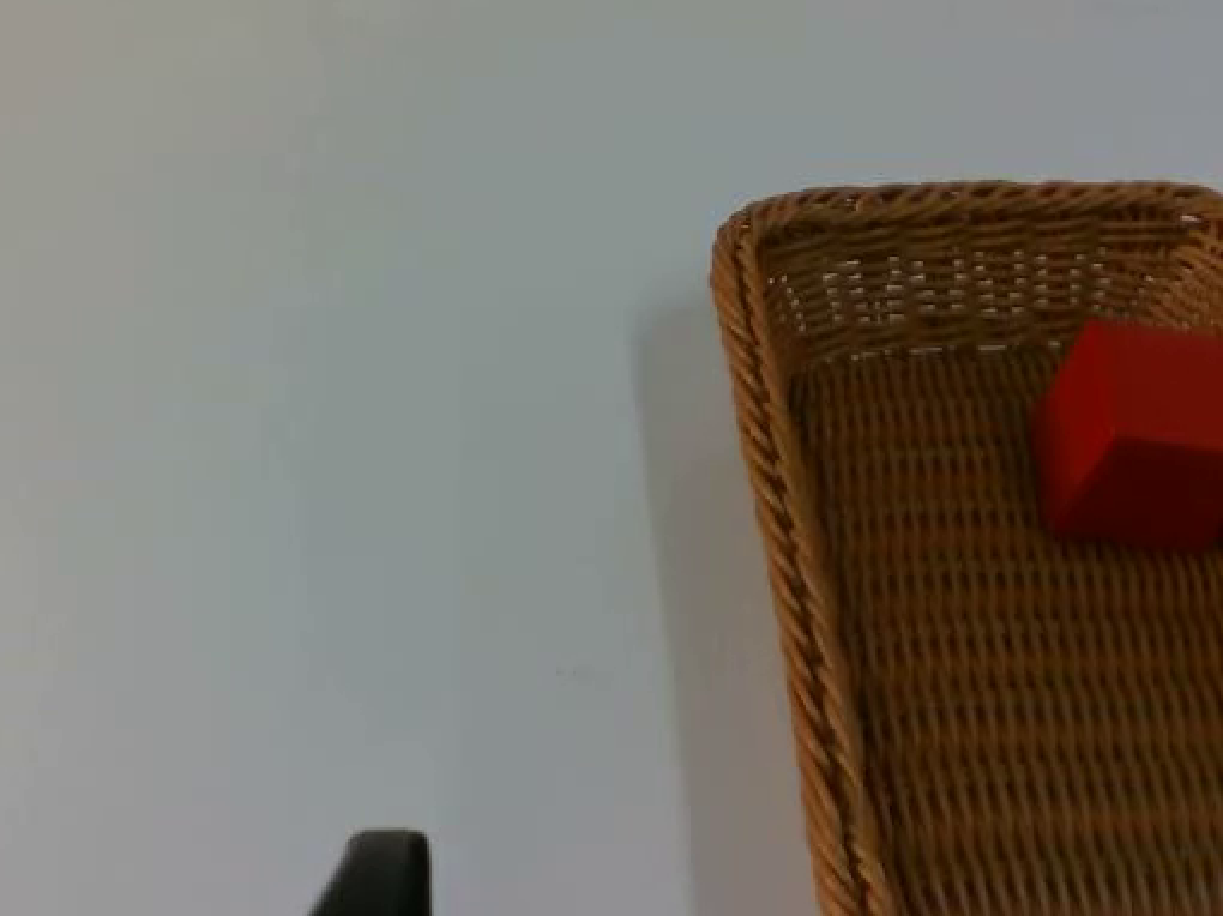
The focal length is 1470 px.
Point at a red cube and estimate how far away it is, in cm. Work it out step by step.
Location: (1133, 435)
Opposite edges: (1130, 324), (1130, 545)
Apparent size = 545 - 324 = 221 px
Real size ~ 7.0 cm
Distance = focal length * real size / apparent size = 1470 * 7.0 / 221 = 46.6 cm
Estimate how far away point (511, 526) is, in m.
0.514
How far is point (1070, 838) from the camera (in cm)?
41.7
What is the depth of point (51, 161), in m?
0.667
